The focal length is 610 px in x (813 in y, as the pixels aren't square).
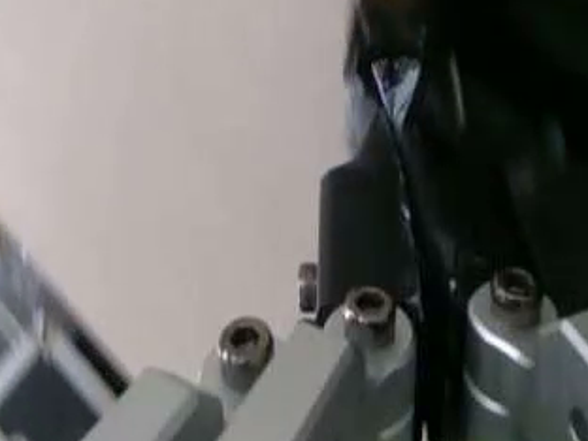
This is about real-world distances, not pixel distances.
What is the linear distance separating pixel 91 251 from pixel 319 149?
321mm

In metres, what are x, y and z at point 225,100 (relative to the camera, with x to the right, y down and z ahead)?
(-0.039, -0.052, 0.353)

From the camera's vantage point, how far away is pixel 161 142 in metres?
0.42

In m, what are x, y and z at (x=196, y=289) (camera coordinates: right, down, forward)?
(-0.075, 0.039, 0.495)

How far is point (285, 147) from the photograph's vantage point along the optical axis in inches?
13.55

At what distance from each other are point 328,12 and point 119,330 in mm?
436

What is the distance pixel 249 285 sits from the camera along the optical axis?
1.454 feet

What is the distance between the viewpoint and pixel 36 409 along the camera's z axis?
1.04 meters

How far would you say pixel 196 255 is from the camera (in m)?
0.47

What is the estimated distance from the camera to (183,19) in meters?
0.34

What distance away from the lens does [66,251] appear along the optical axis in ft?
2.01

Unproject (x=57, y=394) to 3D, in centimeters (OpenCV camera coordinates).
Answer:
(-38.8, 21.2, 106.2)

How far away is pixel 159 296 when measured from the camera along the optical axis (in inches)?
21.35

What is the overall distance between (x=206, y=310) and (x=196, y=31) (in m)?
0.21

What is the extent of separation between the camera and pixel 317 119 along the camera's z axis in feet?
1.04
